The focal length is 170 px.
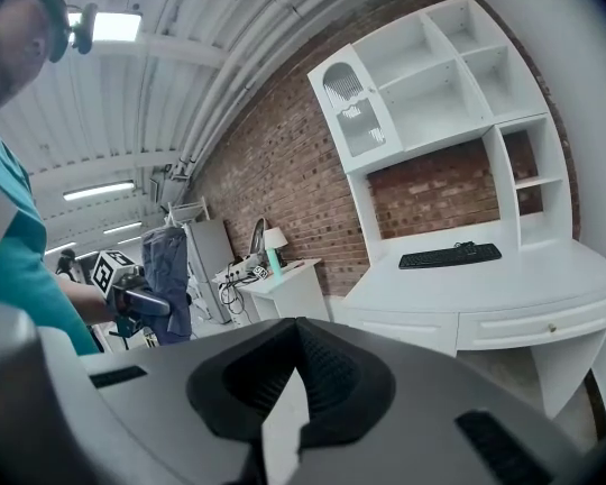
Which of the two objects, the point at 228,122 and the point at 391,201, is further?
the point at 228,122

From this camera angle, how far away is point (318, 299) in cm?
138.5

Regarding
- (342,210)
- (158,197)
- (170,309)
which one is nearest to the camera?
(170,309)

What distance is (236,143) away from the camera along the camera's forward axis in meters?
1.763

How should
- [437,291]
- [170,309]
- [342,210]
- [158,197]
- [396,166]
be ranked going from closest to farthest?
[170,309] < [437,291] < [396,166] < [342,210] < [158,197]

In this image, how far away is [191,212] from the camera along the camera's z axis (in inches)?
102.30

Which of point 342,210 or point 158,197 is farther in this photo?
point 158,197

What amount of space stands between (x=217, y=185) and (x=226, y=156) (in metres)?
0.518

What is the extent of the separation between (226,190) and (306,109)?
1.547m

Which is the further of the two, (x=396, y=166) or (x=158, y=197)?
(x=158, y=197)

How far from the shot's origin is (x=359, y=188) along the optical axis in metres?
0.885

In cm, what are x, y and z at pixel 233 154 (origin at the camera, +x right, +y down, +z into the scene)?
(-84.5, -108.6, 184.7)

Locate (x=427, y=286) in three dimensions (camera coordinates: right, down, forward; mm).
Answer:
(439, 158, 521)

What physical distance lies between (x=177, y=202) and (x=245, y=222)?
2.838 m

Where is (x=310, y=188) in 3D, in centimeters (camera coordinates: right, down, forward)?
(6.1, -44.1, 133.2)

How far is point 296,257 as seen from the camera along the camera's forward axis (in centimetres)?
165.8

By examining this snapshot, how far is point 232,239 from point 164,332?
2335mm

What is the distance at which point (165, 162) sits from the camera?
2172mm

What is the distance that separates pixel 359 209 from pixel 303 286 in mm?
728

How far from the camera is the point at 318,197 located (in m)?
1.313

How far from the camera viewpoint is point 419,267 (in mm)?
661

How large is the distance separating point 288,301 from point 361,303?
0.684 metres

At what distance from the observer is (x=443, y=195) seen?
780mm
